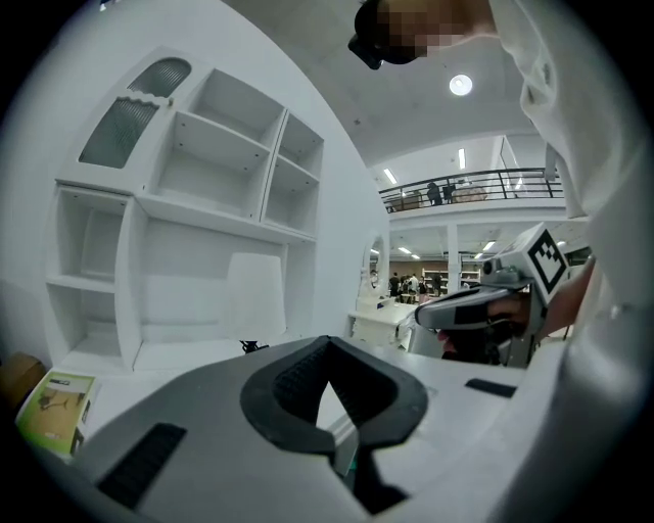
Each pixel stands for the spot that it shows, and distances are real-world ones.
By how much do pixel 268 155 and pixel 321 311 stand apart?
99.8cm

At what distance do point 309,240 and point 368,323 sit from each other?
979 mm

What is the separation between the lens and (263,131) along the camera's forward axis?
68.6cm

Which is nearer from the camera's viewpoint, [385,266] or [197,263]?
[197,263]

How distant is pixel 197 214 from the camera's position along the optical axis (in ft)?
1.313

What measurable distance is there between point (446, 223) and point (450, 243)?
1.692ft

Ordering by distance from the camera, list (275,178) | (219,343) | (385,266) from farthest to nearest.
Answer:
(385,266)
(275,178)
(219,343)

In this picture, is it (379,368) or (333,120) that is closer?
(379,368)

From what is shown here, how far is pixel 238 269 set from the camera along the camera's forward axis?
0.289 metres

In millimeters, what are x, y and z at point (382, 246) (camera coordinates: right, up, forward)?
(732, 191, 1954)

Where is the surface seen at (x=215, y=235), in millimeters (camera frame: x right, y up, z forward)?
(-503, 116, 602)

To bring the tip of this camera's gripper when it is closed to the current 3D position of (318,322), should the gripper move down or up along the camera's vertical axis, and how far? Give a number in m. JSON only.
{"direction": "down", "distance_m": 0.391}

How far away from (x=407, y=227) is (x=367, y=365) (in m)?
4.459

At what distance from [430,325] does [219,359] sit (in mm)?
661

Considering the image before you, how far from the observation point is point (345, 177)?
135.0cm

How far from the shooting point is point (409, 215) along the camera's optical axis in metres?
3.767

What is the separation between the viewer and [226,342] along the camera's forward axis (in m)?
0.574

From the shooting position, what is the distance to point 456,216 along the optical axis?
2.963 meters

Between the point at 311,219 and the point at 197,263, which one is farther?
the point at 311,219

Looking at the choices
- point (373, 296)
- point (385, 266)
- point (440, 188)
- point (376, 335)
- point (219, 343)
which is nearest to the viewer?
point (219, 343)

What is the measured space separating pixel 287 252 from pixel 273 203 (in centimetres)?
29.4

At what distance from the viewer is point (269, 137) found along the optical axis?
590 millimetres

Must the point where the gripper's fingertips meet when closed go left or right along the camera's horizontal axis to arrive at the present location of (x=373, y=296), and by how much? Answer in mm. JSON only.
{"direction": "right", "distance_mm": 522}

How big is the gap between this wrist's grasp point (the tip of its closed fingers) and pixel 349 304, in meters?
1.377

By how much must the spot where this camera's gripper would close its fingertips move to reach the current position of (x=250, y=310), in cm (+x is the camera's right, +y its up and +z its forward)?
(-15.8, -4.3, 16.9)

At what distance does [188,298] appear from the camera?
514 mm

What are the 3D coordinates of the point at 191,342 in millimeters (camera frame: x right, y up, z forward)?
(-573, -346, 484)
